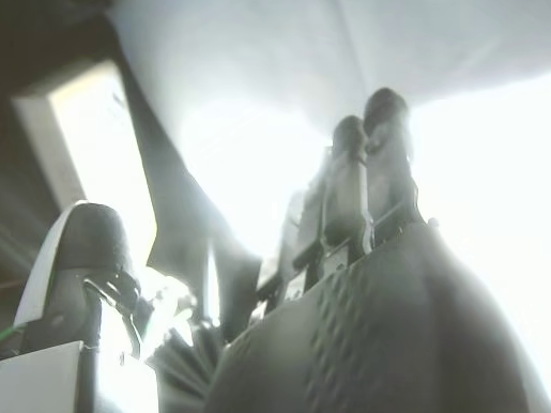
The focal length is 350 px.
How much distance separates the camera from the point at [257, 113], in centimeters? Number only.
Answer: 40.2
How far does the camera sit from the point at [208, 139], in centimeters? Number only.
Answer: 46.6
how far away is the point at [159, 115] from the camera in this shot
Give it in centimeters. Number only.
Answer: 49.1
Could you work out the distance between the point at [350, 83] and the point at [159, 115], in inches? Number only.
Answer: 11.0
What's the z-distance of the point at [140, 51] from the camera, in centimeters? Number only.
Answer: 44.2
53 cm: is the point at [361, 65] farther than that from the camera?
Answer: nope
